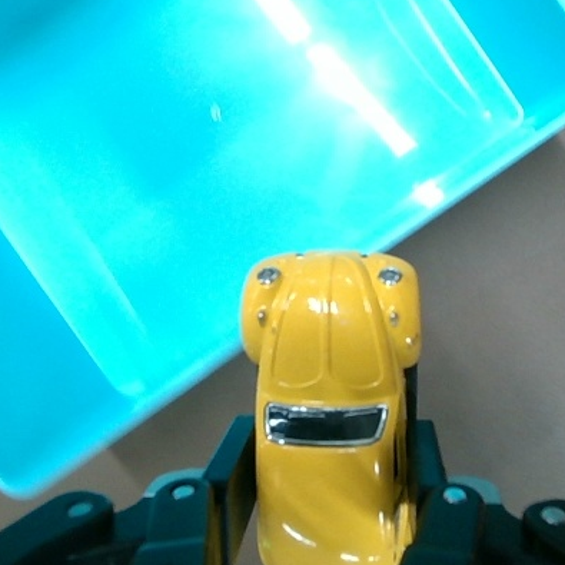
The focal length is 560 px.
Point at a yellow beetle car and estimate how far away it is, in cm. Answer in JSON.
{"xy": [329, 318], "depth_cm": 13.7}
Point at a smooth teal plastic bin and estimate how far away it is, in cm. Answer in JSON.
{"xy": [158, 102], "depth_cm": 33.0}
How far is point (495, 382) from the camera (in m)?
0.332
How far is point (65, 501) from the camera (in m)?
0.110
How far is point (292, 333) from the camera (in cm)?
13.7
